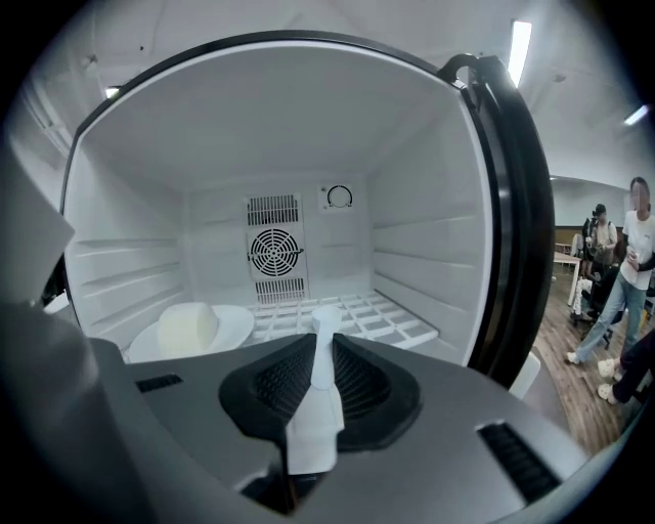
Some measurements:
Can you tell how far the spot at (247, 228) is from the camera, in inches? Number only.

9.9

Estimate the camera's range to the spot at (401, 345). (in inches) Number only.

5.2

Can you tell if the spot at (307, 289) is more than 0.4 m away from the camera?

nope

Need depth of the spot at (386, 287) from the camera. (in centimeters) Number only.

24.4

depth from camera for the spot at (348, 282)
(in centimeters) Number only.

29.6

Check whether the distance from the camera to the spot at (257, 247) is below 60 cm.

yep

